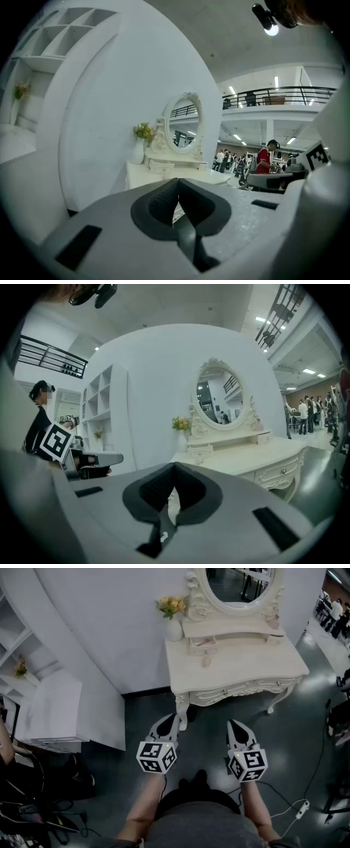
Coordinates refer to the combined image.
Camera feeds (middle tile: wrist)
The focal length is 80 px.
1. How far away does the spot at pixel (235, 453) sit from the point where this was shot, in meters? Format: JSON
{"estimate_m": 0.456}
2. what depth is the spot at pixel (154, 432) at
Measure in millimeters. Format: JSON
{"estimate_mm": 864}
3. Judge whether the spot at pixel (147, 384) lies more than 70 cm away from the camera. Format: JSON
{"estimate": true}
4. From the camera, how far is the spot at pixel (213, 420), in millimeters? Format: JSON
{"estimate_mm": 709}
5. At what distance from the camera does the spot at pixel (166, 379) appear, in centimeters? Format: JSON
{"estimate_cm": 83.1}
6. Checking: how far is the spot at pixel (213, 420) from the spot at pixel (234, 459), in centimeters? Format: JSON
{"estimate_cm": 39.8}
